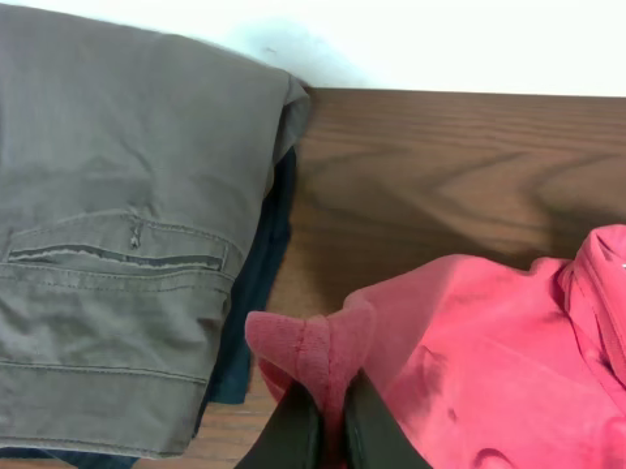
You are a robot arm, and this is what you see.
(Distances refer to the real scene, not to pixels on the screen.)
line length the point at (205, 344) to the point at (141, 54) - 19.1 centimetres.
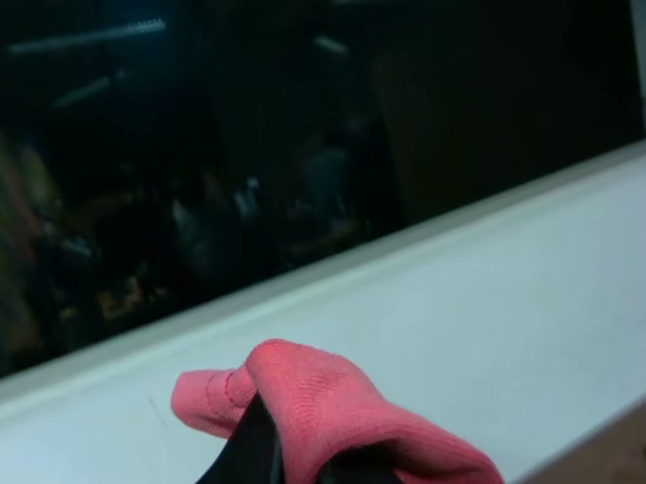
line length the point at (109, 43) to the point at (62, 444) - 37.8 centimetres.
